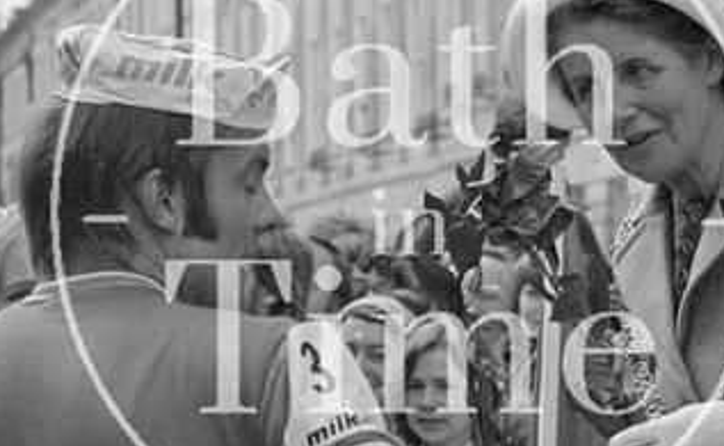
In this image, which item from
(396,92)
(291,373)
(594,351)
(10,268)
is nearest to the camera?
(291,373)

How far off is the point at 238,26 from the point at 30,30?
4443 cm

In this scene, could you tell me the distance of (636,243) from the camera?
13.4ft

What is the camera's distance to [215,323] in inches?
122

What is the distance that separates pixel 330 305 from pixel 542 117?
6121 millimetres

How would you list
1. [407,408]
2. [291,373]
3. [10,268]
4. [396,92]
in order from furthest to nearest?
[396,92], [407,408], [10,268], [291,373]

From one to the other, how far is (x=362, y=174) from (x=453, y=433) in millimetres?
8788

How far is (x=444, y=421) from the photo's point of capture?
7.10 metres

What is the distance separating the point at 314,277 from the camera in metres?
9.39

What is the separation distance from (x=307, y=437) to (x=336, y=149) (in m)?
13.3

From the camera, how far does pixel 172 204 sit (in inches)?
123

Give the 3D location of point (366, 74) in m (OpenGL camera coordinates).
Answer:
(0.03, 0.92, -16.53)

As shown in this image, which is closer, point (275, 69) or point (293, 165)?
point (275, 69)

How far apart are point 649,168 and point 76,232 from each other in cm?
102

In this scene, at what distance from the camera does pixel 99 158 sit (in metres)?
3.11

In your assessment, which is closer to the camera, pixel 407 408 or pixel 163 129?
pixel 163 129

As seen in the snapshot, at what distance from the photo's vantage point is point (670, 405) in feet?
12.8

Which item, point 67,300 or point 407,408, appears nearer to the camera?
point 67,300

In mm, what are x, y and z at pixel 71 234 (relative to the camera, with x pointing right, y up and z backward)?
(-346, -14, -3180)

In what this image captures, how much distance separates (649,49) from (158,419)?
111 cm

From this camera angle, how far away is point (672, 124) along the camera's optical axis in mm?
3810

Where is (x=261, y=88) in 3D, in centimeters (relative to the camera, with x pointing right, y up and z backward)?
(-12, 16, -314)

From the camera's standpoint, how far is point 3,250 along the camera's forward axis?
491cm
